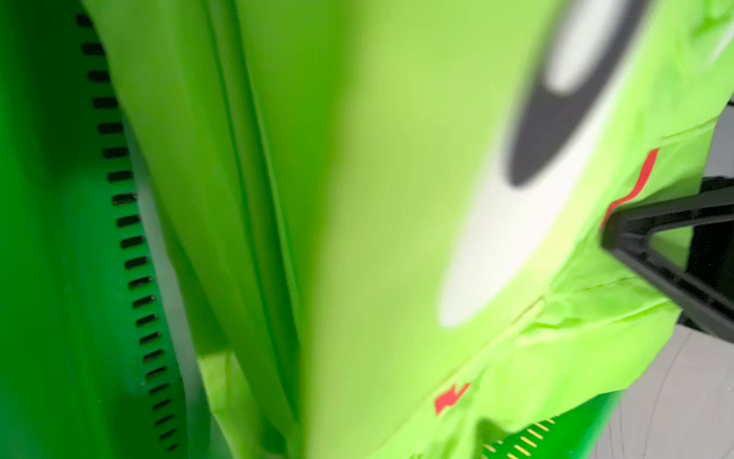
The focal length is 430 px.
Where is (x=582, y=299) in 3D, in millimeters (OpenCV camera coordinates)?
(87, 27, 185)

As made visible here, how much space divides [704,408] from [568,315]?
19.41 inches

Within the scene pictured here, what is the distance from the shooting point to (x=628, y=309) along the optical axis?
0.626ft

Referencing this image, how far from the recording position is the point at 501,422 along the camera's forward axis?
181 millimetres

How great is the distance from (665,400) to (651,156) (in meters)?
0.512

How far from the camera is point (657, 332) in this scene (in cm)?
21.4

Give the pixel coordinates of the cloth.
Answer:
(377, 143)

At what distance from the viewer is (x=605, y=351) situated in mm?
198

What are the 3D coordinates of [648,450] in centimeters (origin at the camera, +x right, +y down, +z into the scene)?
(35.6, 26.6, 57.6)

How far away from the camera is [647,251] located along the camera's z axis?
0.584ft

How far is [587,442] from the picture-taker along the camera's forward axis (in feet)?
0.742

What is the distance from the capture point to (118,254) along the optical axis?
4.60 inches

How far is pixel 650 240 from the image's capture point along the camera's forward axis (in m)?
0.177

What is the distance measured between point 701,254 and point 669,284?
31mm
